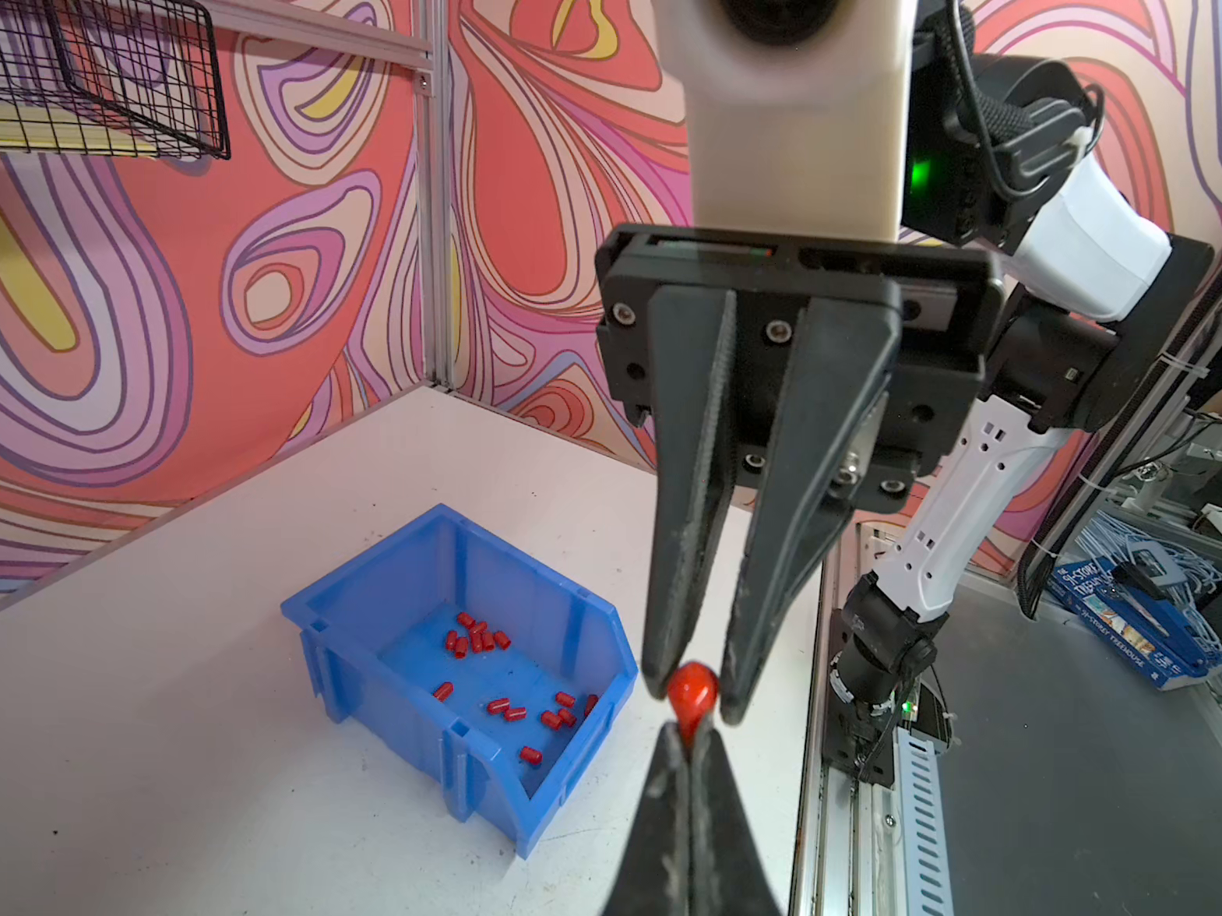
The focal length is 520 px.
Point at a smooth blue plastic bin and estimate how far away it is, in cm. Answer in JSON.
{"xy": [376, 614], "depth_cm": 47.4}
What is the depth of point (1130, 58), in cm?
52.4
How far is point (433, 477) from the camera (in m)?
0.720
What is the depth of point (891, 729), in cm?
52.4
